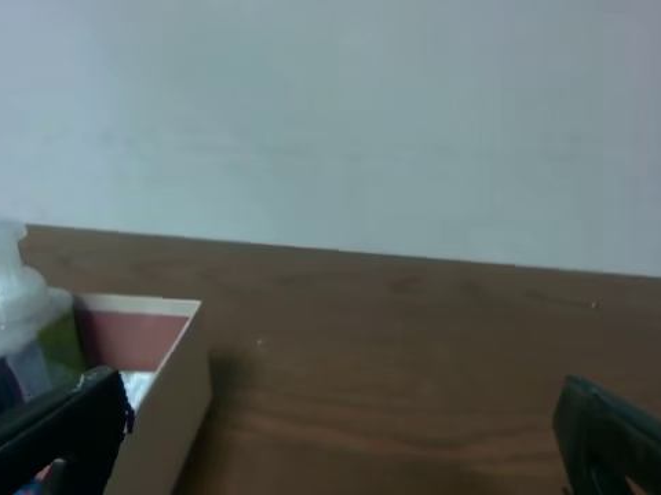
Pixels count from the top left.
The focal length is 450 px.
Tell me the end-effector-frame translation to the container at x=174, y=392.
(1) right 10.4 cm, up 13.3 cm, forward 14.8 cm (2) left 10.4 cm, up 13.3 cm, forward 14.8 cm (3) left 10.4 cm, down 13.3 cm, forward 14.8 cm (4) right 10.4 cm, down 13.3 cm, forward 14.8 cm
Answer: 3
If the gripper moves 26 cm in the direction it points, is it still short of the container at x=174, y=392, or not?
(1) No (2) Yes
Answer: 1
